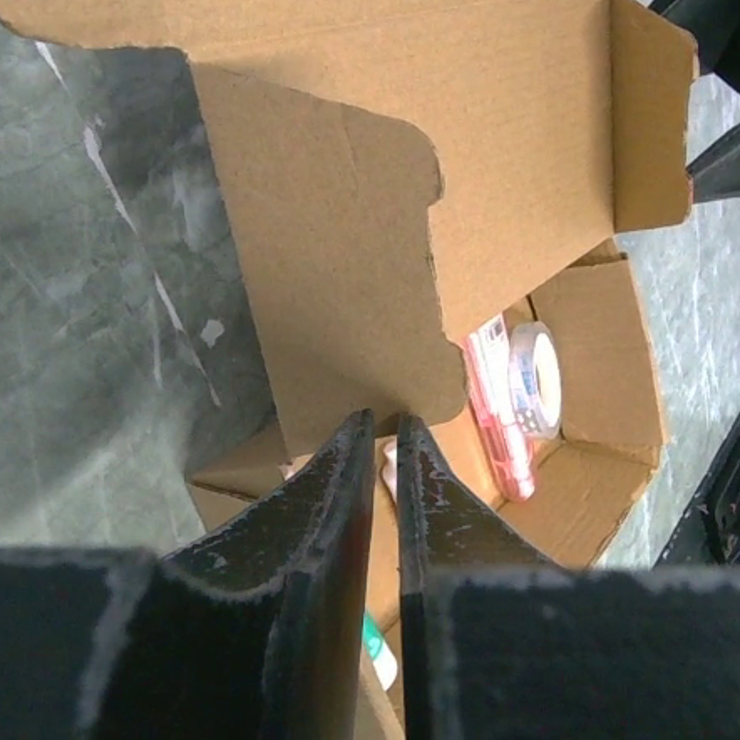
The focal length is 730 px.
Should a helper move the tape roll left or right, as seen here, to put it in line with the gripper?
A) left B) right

A

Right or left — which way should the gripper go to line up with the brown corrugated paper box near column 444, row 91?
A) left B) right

B

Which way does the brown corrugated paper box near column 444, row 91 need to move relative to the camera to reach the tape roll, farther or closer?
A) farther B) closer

A

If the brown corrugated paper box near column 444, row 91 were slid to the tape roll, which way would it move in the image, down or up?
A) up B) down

B

